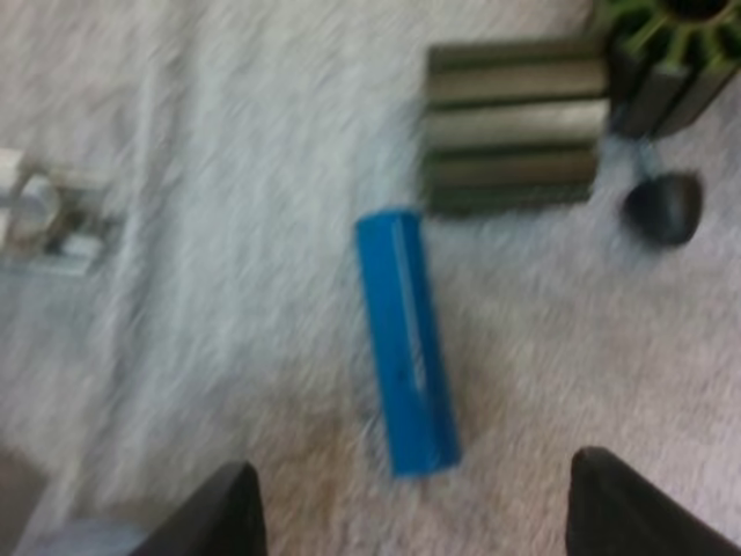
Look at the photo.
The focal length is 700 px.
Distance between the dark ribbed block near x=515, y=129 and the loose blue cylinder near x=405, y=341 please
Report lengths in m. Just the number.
0.056

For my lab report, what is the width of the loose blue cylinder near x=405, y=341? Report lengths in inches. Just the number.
0.6

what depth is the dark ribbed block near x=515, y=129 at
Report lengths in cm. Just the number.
16.0

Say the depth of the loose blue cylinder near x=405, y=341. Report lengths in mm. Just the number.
173

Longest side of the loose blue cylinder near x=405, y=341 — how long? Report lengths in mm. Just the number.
66

